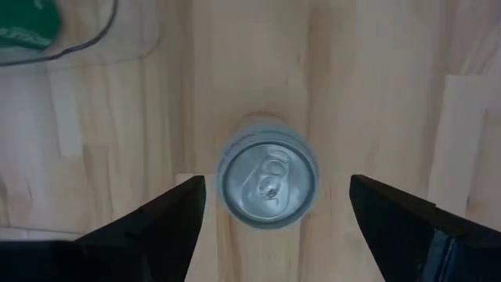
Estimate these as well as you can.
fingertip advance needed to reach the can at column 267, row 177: 33 mm
